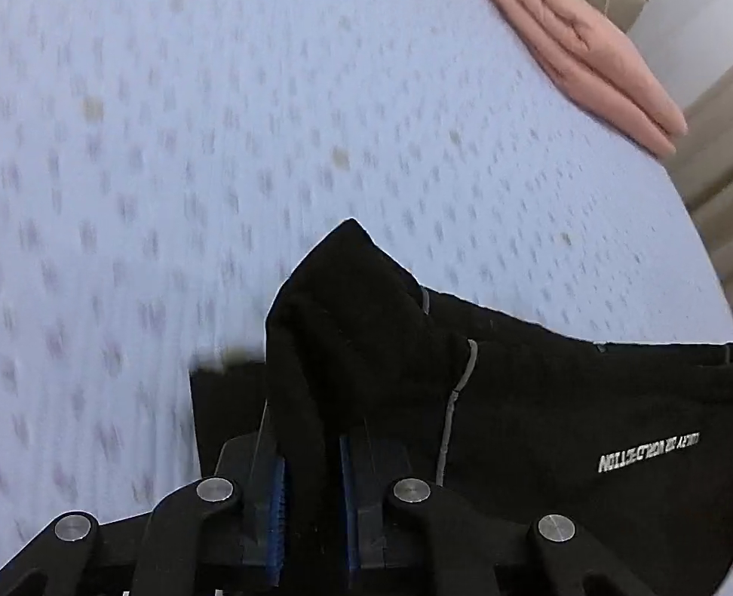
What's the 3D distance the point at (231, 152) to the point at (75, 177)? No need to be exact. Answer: 13 cm
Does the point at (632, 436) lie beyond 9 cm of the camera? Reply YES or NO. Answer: YES
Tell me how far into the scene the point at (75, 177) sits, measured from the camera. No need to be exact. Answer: 27 cm
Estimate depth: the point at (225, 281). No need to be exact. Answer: 31 cm
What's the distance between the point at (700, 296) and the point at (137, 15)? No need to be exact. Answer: 114 cm
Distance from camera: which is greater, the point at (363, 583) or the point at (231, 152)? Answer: the point at (231, 152)
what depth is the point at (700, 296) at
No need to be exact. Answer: 86 cm
